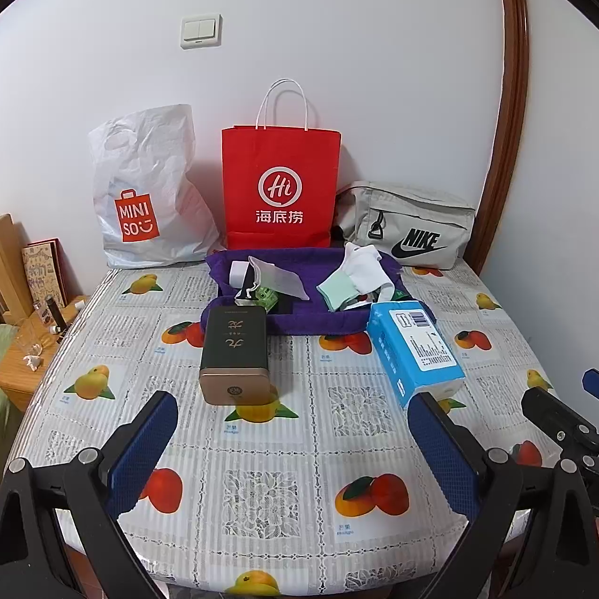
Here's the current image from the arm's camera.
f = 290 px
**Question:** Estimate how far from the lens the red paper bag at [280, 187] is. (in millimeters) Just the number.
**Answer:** 535

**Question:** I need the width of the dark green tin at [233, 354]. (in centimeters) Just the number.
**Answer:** 8

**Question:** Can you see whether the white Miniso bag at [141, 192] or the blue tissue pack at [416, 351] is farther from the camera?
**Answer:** white Miniso bag

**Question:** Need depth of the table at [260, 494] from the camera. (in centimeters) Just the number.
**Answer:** 26

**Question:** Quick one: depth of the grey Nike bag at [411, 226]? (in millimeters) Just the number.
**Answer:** 582

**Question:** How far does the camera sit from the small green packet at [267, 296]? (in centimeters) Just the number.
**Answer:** 46

